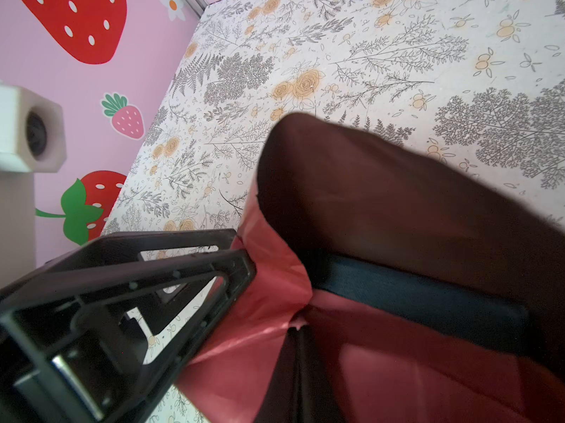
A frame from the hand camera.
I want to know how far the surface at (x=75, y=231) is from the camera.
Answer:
528 mm or so.
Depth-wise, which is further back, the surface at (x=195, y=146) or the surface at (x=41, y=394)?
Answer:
The surface at (x=195, y=146) is further away.
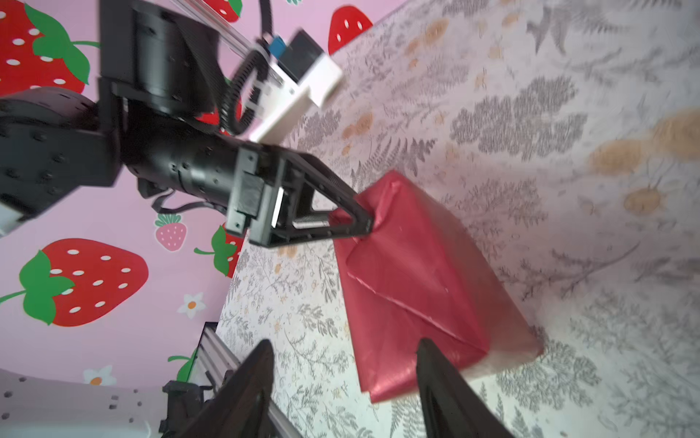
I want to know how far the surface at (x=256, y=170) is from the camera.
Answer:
167 mm or so.
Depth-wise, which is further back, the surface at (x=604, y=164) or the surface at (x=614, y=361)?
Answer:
The surface at (x=604, y=164) is further away.
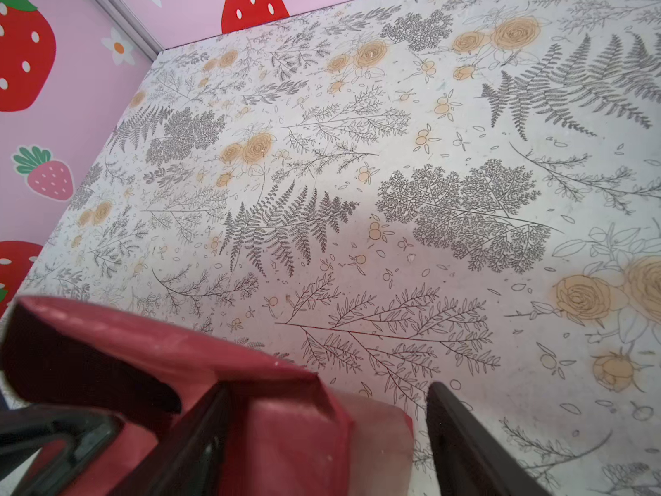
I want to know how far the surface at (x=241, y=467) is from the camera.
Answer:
93 mm or so.
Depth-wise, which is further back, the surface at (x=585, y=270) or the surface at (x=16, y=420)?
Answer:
The surface at (x=585, y=270) is further away.
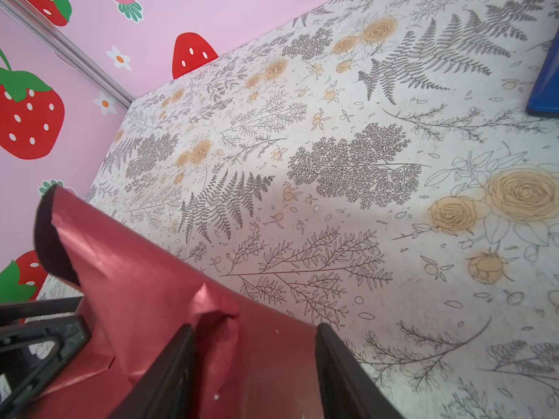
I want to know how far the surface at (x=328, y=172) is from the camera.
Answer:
254 mm or so.
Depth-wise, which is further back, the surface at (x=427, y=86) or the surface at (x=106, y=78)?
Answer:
The surface at (x=106, y=78) is further away.
